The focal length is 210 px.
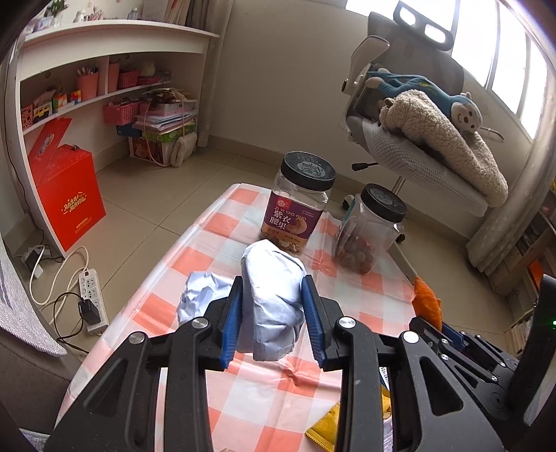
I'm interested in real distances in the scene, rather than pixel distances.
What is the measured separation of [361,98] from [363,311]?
683 mm

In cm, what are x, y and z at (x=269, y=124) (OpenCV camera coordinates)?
(-2.2, -60.8, 113.4)

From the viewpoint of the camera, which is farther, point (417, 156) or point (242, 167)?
point (242, 167)

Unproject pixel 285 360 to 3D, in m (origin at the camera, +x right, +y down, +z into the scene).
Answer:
(0.016, 0.181, 0.259)

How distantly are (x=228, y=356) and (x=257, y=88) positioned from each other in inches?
49.55

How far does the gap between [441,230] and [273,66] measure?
1505 millimetres

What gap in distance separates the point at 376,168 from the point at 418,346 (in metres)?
1.28

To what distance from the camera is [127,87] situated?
69.7 cm

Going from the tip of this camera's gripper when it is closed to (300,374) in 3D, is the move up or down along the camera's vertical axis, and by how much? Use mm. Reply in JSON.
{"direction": "down", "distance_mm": 164}

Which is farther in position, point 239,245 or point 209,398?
point 239,245

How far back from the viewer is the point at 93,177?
1.841ft

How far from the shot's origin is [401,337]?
0.06m

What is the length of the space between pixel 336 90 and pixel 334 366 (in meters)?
1.21

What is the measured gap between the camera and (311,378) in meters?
0.24

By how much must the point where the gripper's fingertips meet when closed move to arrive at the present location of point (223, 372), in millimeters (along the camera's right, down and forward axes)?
(-66, 152, 100)

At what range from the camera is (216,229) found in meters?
0.42

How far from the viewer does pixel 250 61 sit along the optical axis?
0.90 metres

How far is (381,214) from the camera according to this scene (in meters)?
0.33

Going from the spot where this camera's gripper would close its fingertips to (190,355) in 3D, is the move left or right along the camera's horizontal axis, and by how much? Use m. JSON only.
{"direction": "left", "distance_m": 0.026}

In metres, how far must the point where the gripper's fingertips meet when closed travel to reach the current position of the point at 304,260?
0.28

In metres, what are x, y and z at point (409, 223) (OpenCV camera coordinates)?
(0.885, -0.045, 1.192)

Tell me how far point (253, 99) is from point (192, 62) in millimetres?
436

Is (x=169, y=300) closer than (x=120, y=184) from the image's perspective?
Yes

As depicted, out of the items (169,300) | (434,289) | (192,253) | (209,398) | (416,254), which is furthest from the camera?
(416,254)

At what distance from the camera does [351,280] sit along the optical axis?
39.5 centimetres

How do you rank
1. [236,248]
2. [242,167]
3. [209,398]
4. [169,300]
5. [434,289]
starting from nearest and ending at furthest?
[209,398] < [169,300] < [236,248] < [434,289] < [242,167]

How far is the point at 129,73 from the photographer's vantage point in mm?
655
